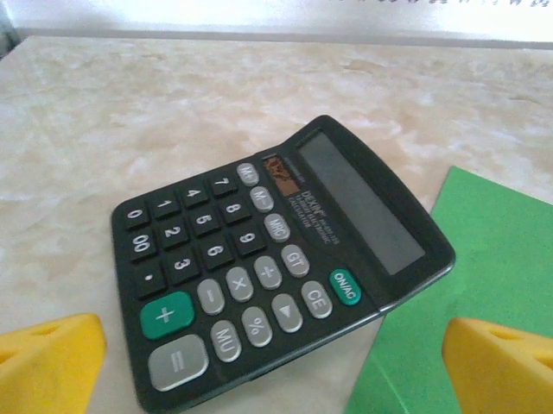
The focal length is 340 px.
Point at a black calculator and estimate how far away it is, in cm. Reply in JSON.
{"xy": [269, 259], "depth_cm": 15.9}
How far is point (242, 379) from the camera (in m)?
0.134
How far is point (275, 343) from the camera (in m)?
0.141
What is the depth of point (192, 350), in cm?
14.0
